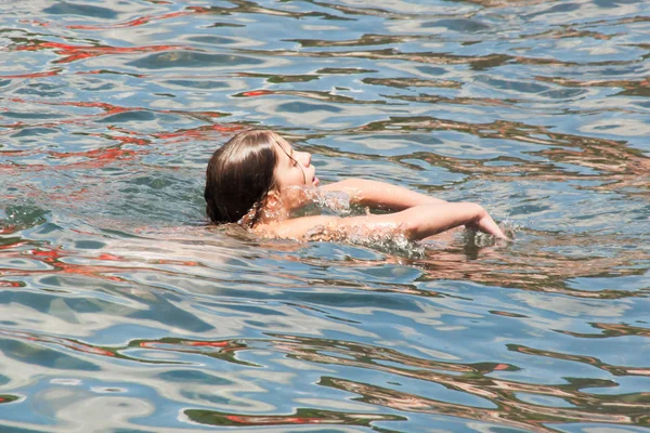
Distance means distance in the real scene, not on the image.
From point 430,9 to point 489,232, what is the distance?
38.7 ft

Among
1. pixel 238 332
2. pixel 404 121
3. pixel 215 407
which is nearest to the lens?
pixel 215 407

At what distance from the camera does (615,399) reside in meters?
7.53

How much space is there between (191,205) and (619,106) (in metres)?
5.44

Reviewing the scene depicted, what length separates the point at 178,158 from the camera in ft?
50.7

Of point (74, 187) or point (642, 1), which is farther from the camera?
point (642, 1)

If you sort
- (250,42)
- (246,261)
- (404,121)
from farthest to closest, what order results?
(250,42)
(404,121)
(246,261)

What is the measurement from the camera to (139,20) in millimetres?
21594

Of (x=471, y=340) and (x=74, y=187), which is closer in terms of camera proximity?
(x=471, y=340)

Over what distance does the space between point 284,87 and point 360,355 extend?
34.8 ft

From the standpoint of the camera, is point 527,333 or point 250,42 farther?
point 250,42

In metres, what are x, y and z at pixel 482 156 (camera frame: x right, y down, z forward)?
(1.21, -0.46, 15.86)

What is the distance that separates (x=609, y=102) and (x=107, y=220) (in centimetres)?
707

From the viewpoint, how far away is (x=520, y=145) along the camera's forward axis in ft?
53.4

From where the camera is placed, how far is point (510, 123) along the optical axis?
17172 millimetres

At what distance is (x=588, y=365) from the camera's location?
8.19 metres

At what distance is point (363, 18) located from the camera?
22.4 meters

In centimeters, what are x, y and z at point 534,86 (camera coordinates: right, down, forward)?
(191, -119, 1887)

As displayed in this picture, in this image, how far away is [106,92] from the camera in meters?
18.1

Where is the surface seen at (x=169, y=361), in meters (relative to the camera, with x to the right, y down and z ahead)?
(-0.59, 0.55, 7.88)

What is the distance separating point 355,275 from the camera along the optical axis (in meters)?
10.2

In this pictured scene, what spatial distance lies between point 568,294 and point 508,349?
4.64 ft

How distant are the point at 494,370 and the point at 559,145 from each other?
8360 mm
